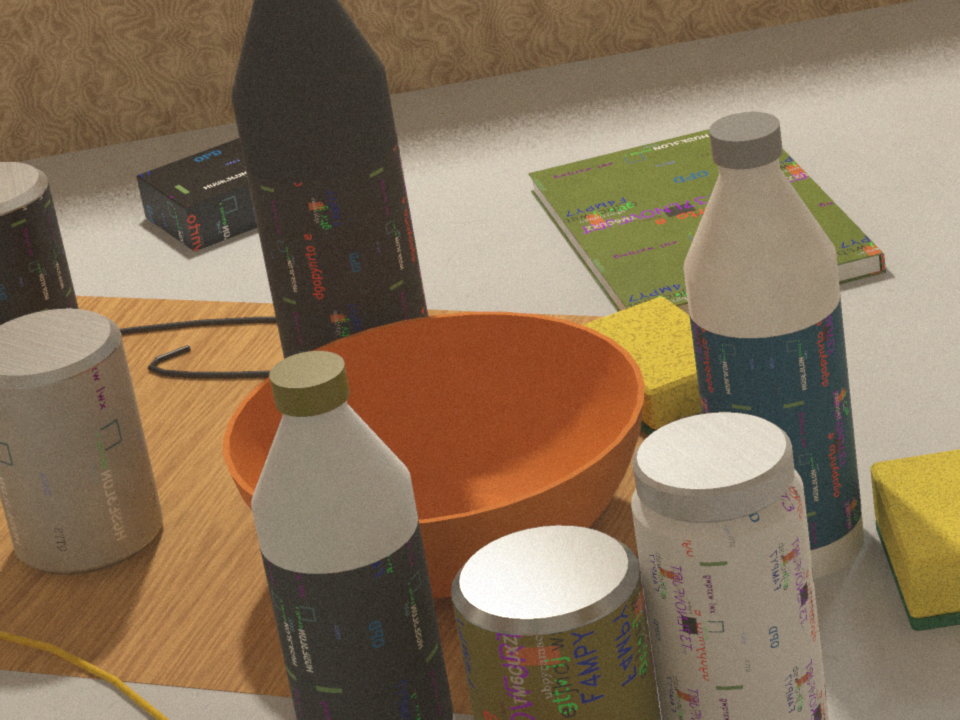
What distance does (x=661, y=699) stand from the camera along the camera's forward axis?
114.4cm

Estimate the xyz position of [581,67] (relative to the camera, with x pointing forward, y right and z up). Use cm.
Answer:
(185.5, 6.5, 18.8)

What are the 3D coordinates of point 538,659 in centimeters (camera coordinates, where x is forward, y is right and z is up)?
(109.5, 2.2, -11.4)

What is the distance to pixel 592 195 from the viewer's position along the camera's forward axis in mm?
1650

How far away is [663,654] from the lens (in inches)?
44.26

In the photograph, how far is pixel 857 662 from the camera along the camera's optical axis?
4.024 ft

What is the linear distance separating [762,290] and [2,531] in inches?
16.96

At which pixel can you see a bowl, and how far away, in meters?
(479, 424), 1.408 meters

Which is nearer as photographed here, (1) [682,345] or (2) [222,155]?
(1) [682,345]

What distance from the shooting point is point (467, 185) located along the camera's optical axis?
1719 millimetres

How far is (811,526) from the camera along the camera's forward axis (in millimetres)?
1276

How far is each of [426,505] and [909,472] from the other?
9.43 inches

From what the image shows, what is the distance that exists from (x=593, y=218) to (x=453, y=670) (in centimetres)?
42.4

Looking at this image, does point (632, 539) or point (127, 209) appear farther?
point (127, 209)

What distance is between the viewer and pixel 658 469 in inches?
43.06

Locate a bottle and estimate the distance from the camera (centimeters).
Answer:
(776,326), 122.8 centimeters

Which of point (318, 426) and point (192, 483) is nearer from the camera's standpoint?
point (318, 426)

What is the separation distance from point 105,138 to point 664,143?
1.255 feet

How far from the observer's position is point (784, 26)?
1865mm
